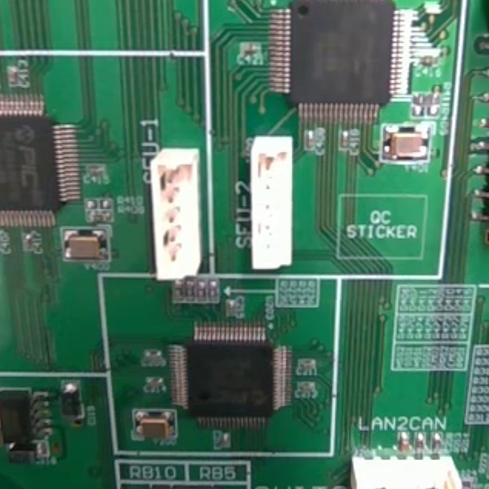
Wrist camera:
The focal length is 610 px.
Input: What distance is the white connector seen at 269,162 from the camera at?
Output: 60 millimeters.
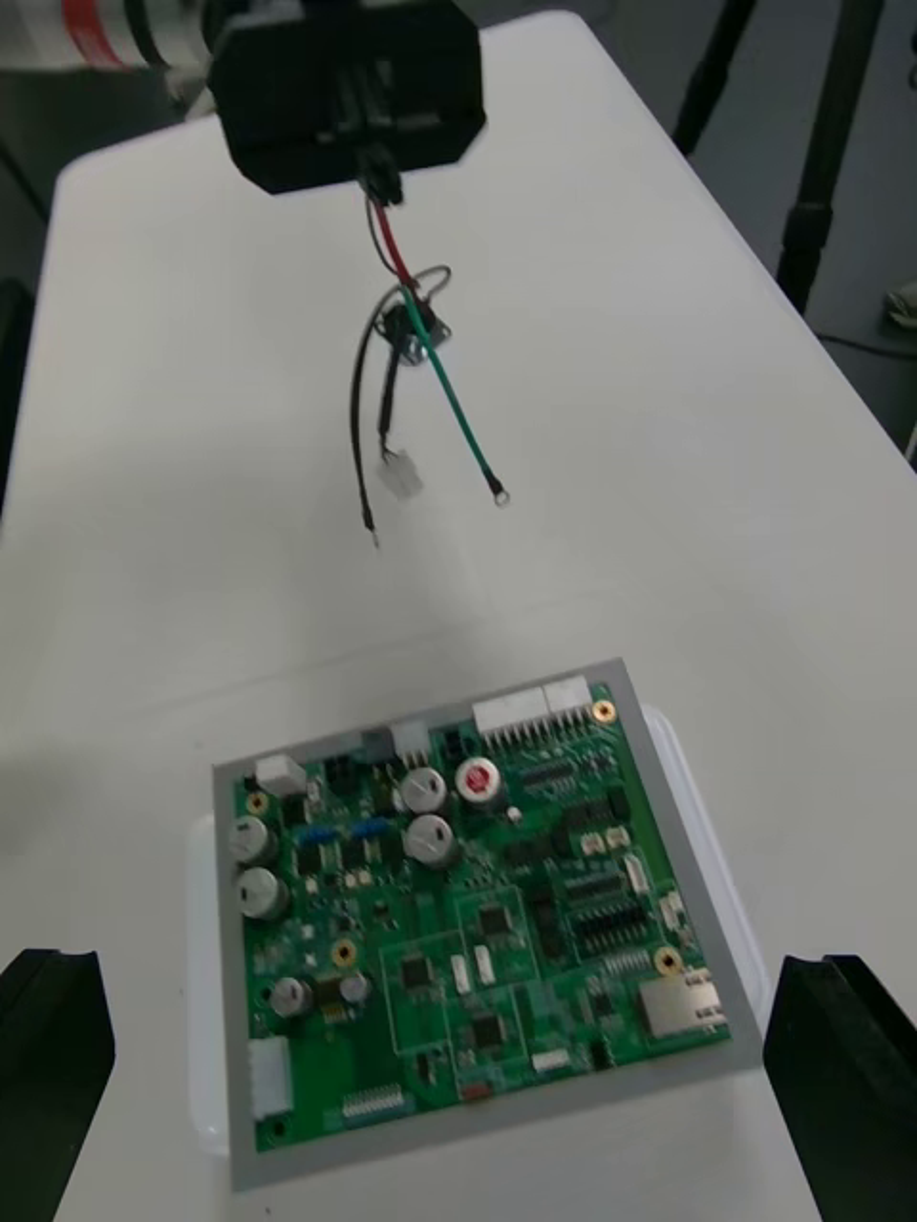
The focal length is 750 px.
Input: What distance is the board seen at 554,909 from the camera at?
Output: 286 millimeters.
